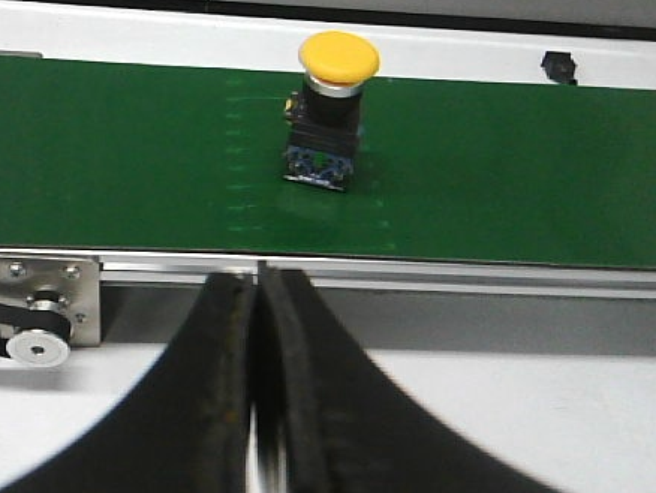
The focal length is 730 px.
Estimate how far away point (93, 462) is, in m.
0.07
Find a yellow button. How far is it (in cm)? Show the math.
Pixel: (337, 59)
Edge pixels: (300, 57), (378, 57)
Apparent span = 378 − 300 = 78 px
Real span ≈ 3.6 cm
Depth = focal length × real span ÷ apparent span = 730 × 3.6 ÷ 78 = 33.7 cm
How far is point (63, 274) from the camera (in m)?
0.34
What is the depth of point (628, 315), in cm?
42.6
